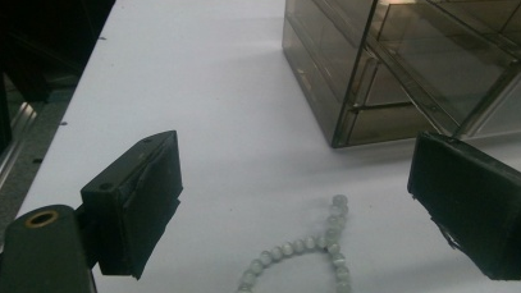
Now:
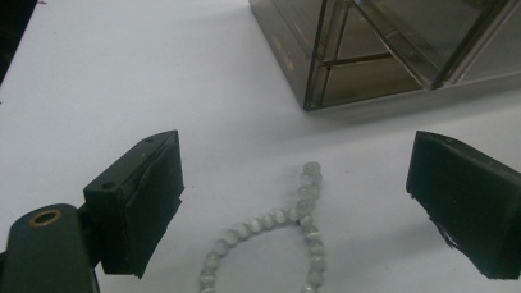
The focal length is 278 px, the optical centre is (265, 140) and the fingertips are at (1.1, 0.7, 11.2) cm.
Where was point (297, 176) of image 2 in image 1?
[326, 207]
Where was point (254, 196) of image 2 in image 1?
[286, 222]
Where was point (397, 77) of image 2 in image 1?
[417, 122]
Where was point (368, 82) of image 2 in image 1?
[390, 126]
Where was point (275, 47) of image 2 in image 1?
[305, 88]
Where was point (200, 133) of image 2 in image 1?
[237, 162]
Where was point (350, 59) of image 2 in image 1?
[376, 105]
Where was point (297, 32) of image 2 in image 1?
[328, 76]
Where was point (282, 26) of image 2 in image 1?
[313, 69]
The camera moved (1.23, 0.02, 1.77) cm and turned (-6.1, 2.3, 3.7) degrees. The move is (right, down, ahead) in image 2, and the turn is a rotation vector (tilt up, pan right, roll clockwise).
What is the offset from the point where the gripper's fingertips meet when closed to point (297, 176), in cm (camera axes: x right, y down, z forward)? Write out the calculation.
Same point in image 1: (326, 207)
Lens distortion: small
Corrected for the turn = (326, 207) rotated by (6.1, -2.3, -3.7) degrees = (316, 172)
Shift in x = 316 − 297 = 19 px
Pixels from centre = 316 − 265 = 51 px
Depth = (focal length × move right − pixels from centre × move ahead) / shift = (278 × 1.23 − 51 × 1.77) / 19 = (341.94 − 90.27) / 19 = 251.67 / 19 = 13.2 cm
Right of the camera = (x − centre x) × depth / focal length = (297 − 265) × 13.2 / 278 = 1.5 cm
Down from the camera = (y − centre y) × depth / focal length = (176 − 140) × 13.2 / 278 = 1.7 cm
Offset = (right, down, depth) − fingertips = (1.5, 1.7, 13.2) − (1.1, 0.7, 11.2) = (0.4, 1.0, 2.0) cm
Would closing now pinch that exact spot? no
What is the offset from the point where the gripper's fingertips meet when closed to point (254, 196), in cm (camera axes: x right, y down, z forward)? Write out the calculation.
Same point in image 1: (286, 222)
Lens distortion: small
Corrected for the turn = (286, 222) rotated by (6.1, -2.3, -3.7) degrees = (279, 189)
Shift in x = 279 − 254 = 25 px
Pixels from centre = 279 − 265 = 14 px
Depth = (focal length × move right − pixels from centre × move ahead) / shift = (278 × 1.23 − 14 × 1.77) / 25 = (341.94 − 24.78) / 25 = 317.16 / 25 = 12.7 cm
Right of the camera = (x − centre x) × depth / focal length = (254 − 265) × 12.7 / 278 = -0.5 cm
Down from the camera = (y − centre y) × depth / focal length = (196 − 140) × 12.7 / 278 = 2.6 cm
Offset = (right, down, depth) − fingertips = (-0.5, 2.6, 12.7) − (1.1, 0.7, 11.2) = (-1.6, 1.9, 1.5) cm
Would closing now pinch that exact spot? no
